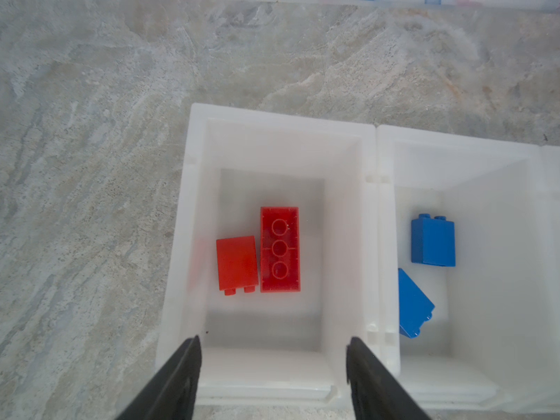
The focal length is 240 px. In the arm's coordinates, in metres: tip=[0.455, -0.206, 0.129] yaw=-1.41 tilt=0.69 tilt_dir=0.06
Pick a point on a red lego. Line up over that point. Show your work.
Red lego: at (279, 219)
Where the gripper would land: (260, 309)
Gap right in the image ≈ 0.014 m
Gap up in the image ≈ 0.069 m
Image right, in the arm's axes = (cos(yaw), sin(yaw)) = (cos(-1.41), sin(-1.41)) = (0.160, -0.987)
Image up, in the arm's axes = (-sin(yaw), cos(yaw)) = (0.987, 0.160)
Move = gap right * image right + gap up * image up = 0.014 * (0.160, -0.987) + 0.069 * (0.987, 0.160) = (0.070, -0.003) m
Target = tip + move = (0.455, -0.206) + (0.070, -0.003) = (0.525, -0.209) m
Distance to move = sqrt(0.070^2 + (-0.003)^2) = 0.070 m
Lined up before the move (within 0.02 m)? 0.070 >= 0.02, so no
